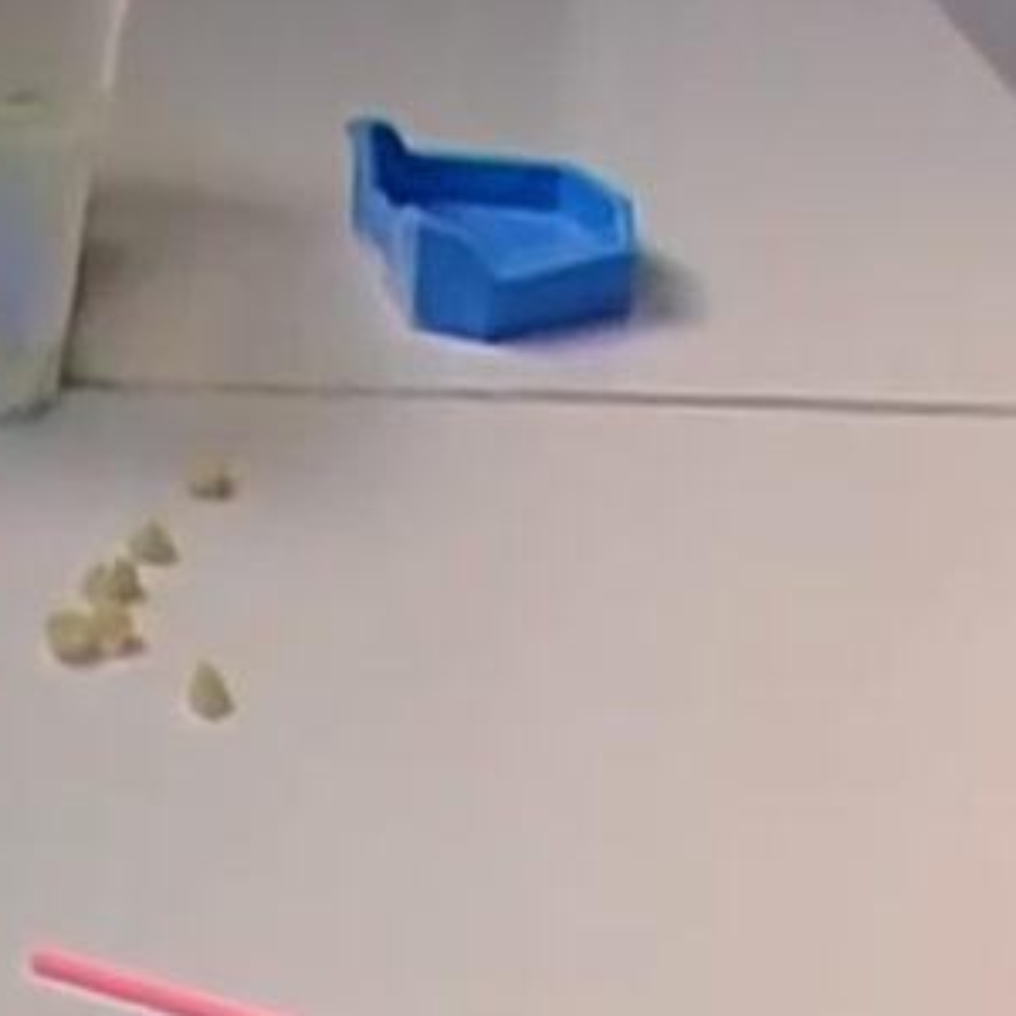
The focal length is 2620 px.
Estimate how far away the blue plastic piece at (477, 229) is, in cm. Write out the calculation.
Endpoints: (348, 211), (639, 282)
Actual size ≈ 7.3 cm
Size in pixels = sqrt((639 - 348)^2 + (282 - 211)^2) = 300 px
Distance = focal length * actual size / size in pixels = 2620 * 7.3 / 300 = 63.8 cm
